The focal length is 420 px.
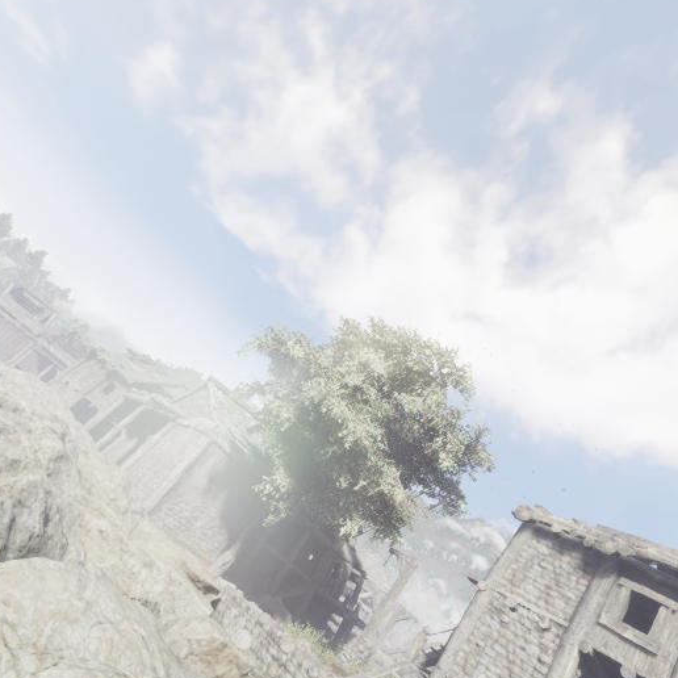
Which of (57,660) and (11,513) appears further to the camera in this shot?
(11,513)

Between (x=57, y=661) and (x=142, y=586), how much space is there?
3.65 metres

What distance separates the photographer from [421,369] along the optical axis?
697 inches

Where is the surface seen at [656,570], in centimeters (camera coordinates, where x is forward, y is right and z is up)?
(1201, 898, -666)

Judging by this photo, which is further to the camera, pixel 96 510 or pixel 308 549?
pixel 308 549

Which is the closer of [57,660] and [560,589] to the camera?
[57,660]

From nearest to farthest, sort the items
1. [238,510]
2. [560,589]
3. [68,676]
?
1. [68,676]
2. [560,589]
3. [238,510]

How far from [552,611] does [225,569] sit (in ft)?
39.0

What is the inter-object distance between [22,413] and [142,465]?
16.3 metres

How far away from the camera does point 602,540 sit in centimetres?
1254

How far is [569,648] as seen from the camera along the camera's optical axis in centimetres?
1125

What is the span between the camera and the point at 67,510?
812 centimetres

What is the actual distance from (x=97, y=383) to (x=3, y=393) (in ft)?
86.5

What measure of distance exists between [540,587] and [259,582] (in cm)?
1582

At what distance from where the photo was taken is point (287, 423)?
1447cm

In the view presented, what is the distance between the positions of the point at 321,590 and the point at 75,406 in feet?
72.1

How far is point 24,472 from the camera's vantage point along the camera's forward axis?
7260 mm

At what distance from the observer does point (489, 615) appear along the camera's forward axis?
12.8m

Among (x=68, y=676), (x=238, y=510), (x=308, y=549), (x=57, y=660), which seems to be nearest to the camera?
(x=68, y=676)

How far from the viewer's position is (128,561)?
7836 millimetres

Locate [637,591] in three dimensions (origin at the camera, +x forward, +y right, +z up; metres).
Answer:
(11.80, 8.35, -7.16)

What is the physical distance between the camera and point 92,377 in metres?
31.3

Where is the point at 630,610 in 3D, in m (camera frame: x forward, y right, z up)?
(14.29, 9.88, -9.33)
